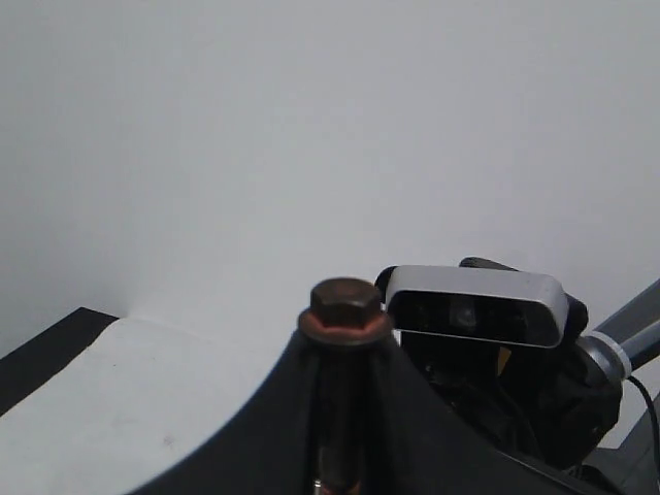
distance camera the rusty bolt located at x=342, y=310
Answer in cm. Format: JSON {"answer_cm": 10.3}
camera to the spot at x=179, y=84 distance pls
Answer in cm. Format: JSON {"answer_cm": 63.0}
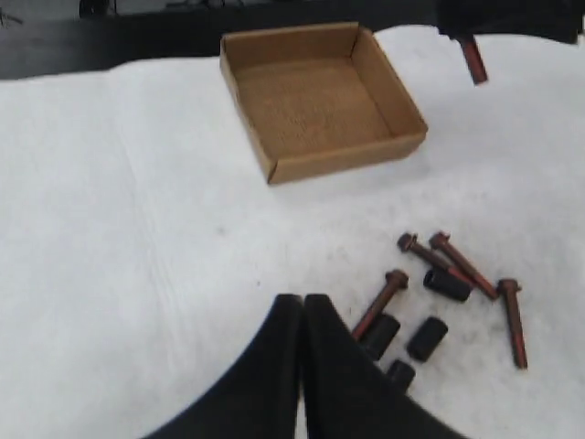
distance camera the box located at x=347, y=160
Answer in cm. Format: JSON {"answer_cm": 40.2}
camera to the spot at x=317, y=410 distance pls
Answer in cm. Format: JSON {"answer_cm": 7.6}
